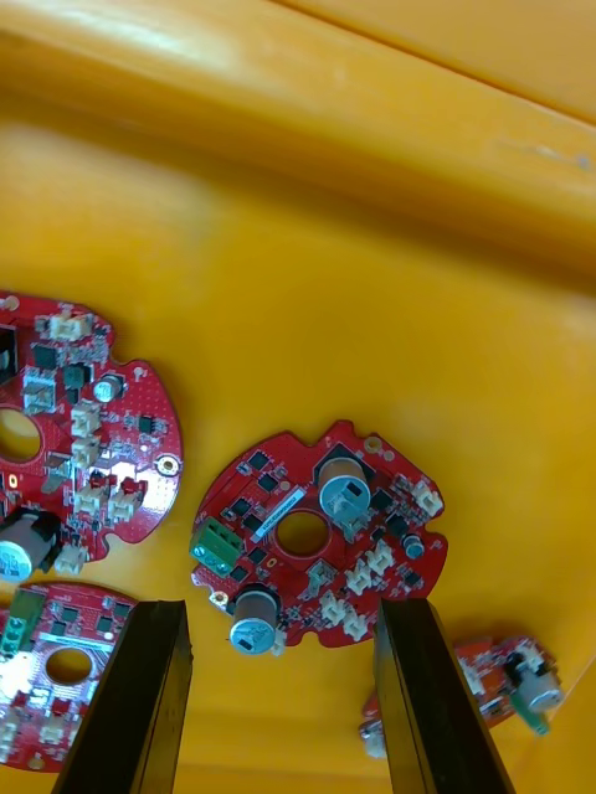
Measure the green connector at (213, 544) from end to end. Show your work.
Real size ≈ 1.8 cm
Edges: (195, 531), (236, 561)
Size in pixels = √((236 - 195)² + (561 - 531)²) = 51 px
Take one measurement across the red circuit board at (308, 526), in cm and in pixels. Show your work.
Real size ≈ 9.1 cm
Edges: (219, 476), (428, 594)
Size in pixels = √((428 - 219)² + (594 - 476)²) = 240 px
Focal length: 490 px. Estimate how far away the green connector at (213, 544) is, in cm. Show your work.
Distance = focal length · real size / size in pixels = 490 · 1.8 / 51 = 17.3 cm
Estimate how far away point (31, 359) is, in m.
0.141
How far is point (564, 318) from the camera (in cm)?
16.1
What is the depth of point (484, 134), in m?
0.137
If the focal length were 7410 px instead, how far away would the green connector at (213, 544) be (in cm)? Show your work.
Distance = focal length · real size / size in pixels = 7410 · 1.8 / 51 = 261.5 cm
